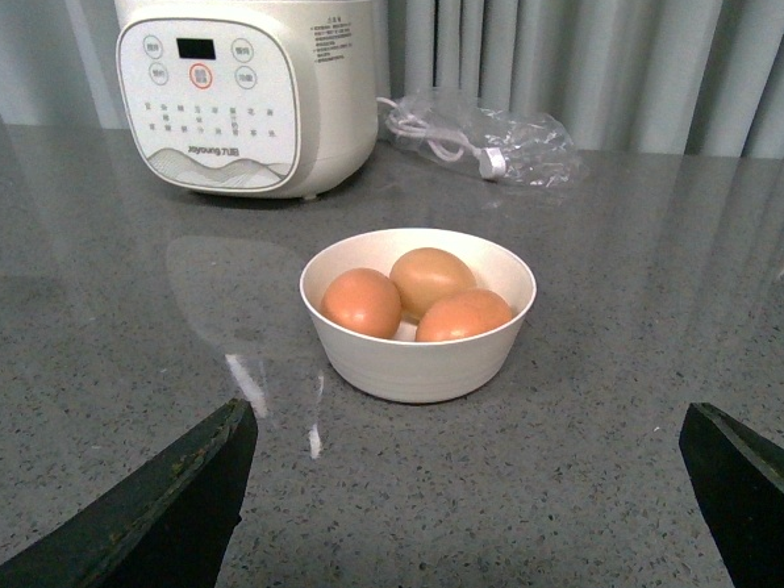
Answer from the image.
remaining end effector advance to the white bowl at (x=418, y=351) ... 4 in
